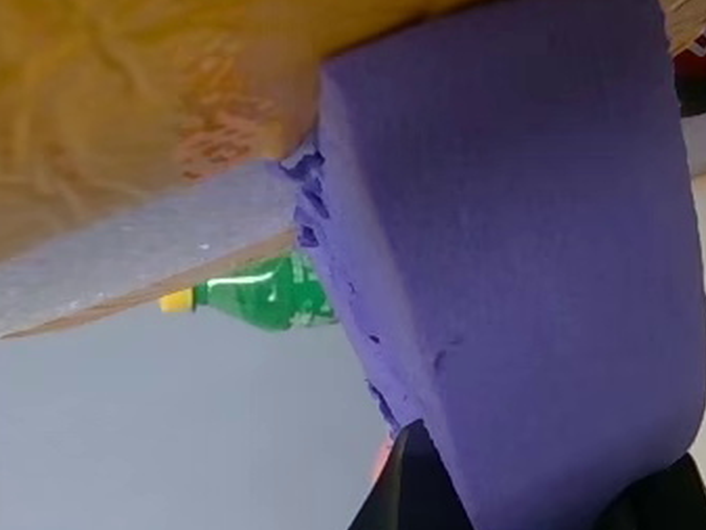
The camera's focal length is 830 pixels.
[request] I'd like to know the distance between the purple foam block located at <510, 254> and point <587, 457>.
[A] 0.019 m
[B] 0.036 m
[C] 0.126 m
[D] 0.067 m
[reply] [A]
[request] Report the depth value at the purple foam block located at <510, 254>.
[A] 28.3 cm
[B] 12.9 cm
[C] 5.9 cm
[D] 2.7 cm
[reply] [C]
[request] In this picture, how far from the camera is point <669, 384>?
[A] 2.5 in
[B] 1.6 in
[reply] [A]
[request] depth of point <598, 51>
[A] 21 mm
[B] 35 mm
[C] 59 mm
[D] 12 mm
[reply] [C]
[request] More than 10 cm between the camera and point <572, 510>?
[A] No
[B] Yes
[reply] [A]
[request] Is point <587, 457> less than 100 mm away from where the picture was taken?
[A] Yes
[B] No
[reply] [A]
